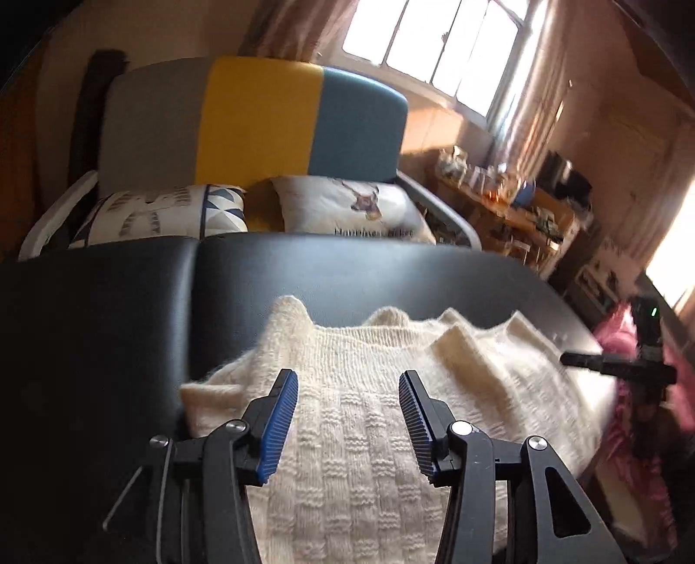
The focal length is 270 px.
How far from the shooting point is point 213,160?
2.237 ft

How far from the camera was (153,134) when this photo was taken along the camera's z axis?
1.759 ft

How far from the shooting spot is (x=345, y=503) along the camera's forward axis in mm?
140

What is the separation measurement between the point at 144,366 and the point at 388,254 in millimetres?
401

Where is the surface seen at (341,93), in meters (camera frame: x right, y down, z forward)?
(-0.020, -0.723, 0.712)

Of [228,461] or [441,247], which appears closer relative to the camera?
[228,461]

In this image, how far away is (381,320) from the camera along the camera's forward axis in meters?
0.300

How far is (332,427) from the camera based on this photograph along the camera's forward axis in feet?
0.603

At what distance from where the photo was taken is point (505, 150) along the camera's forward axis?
4.023 feet

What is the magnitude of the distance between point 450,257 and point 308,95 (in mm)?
698

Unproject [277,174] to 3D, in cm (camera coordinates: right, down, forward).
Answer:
(-23.4, -43.2, 80.1)

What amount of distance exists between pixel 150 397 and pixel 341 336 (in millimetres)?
195

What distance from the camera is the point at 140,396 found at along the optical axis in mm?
173

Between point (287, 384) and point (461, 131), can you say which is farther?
point (461, 131)

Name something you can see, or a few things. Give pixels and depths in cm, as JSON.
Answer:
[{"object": "cream knitted sweater", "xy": [370, 416], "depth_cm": 19.6}, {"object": "black padded table", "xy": [130, 303], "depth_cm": 23.5}, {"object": "cluttered wooden shelf", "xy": [520, 204], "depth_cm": 155.5}]

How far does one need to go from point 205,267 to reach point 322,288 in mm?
159

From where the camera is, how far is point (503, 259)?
0.648 m

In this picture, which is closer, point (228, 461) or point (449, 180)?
point (228, 461)
